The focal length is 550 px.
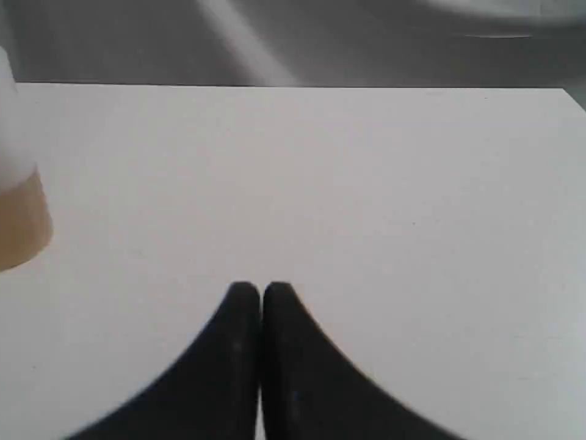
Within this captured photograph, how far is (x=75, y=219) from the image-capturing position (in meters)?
0.435

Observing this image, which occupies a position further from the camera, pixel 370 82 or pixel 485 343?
pixel 370 82

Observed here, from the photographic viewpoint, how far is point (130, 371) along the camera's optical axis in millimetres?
319

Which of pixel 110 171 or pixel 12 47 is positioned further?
pixel 12 47

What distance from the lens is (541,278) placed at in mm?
415

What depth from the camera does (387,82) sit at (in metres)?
1.327

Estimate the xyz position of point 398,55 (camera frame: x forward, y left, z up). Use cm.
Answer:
(129.5, -24.7, 38.5)

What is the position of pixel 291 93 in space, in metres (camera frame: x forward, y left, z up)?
(0.676, 0.002, 0.157)

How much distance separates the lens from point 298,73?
127.0 centimetres

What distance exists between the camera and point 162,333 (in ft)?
1.127

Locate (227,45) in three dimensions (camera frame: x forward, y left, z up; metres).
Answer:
(1.197, 0.144, 0.386)

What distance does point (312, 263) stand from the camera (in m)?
0.410

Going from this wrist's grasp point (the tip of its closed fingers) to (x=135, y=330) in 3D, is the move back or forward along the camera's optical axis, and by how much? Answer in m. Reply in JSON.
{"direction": "forward", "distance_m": 0.223}

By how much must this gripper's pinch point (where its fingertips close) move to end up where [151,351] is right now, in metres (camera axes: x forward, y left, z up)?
(0.211, 0.080, -0.057)

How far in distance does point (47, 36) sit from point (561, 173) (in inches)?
40.00

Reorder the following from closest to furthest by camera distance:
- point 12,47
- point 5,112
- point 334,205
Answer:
point 5,112
point 334,205
point 12,47

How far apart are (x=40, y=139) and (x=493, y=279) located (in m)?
0.436

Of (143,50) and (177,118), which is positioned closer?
(177,118)

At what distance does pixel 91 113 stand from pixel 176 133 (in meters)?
0.107

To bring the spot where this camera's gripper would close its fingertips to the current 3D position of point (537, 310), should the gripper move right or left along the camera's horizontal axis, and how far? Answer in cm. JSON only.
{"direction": "right", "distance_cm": 17.2}

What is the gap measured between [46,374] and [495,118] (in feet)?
1.785

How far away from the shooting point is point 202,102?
0.634 meters

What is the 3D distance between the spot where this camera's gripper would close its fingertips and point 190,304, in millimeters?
255

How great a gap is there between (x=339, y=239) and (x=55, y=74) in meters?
0.973

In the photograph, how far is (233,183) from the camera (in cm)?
49.3

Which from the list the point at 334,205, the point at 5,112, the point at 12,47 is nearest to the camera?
the point at 5,112

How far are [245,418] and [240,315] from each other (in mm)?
32
